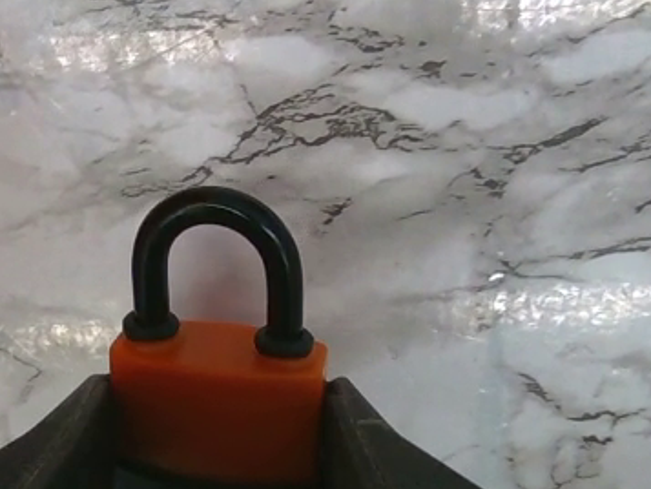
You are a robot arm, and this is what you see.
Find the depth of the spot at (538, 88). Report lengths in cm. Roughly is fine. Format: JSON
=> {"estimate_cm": 16}
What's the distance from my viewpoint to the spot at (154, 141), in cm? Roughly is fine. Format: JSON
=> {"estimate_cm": 16}
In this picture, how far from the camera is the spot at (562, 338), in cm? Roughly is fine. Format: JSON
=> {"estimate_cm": 17}
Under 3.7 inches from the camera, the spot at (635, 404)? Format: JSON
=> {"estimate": false}
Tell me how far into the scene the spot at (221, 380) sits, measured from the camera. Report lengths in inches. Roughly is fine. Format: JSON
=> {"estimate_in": 5}
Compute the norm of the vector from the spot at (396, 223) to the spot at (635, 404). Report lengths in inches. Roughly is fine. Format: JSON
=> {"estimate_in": 3}
